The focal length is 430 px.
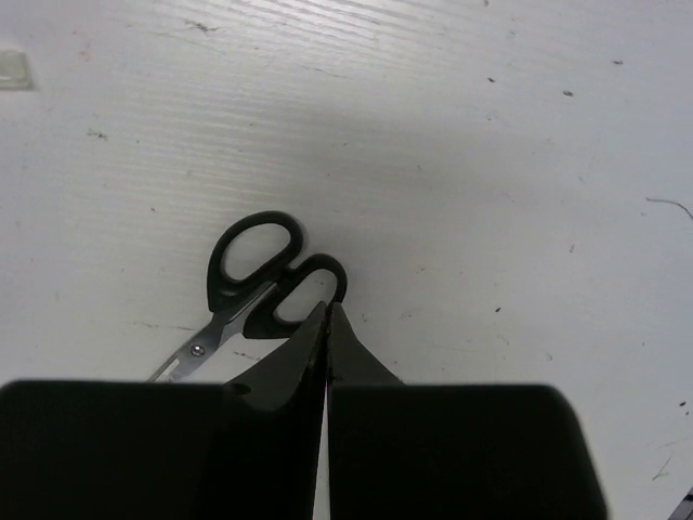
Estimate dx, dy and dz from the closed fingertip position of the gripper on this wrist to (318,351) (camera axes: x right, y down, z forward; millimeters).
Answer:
(0, 4, -46)

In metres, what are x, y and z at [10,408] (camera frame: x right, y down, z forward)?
(-0.026, 0.011, 0.032)

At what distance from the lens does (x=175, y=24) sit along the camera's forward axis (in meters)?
0.160

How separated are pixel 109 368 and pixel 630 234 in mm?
277

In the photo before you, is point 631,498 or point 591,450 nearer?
point 591,450

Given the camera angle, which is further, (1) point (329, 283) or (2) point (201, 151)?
(1) point (329, 283)

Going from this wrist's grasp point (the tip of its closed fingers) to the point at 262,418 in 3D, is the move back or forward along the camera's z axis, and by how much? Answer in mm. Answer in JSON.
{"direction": "back", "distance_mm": 106}

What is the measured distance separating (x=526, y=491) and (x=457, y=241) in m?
0.182

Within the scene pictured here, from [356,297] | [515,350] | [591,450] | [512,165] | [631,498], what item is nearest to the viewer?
[512,165]

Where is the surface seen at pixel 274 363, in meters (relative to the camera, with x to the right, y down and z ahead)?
(-0.016, 0.021, 0.093)

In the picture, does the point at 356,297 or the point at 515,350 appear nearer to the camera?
the point at 356,297

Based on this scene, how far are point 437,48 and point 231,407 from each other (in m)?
0.171

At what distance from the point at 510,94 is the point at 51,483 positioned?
0.635 ft

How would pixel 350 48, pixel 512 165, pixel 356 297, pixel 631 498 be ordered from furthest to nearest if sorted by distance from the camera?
1. pixel 631 498
2. pixel 356 297
3. pixel 512 165
4. pixel 350 48

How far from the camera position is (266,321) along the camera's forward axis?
213 millimetres

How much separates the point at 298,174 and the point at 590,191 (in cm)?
13.6

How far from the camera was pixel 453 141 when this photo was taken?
184 millimetres

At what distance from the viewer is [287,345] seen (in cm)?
10.4

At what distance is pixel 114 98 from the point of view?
16.9 centimetres

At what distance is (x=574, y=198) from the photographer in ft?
0.650

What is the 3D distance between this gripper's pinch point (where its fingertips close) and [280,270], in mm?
59

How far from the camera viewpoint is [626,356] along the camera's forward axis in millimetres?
240

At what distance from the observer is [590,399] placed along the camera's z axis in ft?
0.828

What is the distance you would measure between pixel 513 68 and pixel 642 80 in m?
0.057

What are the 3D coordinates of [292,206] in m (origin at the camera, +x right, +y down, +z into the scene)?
(-0.024, -0.027, 0.192)

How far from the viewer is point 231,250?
0.199 metres

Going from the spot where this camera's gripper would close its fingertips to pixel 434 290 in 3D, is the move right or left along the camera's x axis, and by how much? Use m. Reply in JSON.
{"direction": "right", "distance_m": 0.051}
